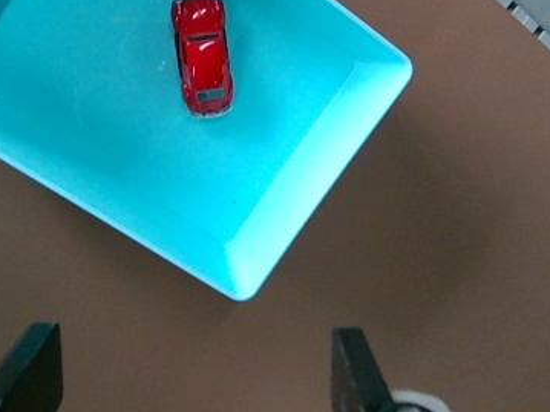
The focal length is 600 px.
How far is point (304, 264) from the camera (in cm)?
59.8
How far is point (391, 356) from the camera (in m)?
0.63
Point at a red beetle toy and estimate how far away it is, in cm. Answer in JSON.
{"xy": [199, 46], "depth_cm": 50.9}
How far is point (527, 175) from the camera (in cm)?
62.0
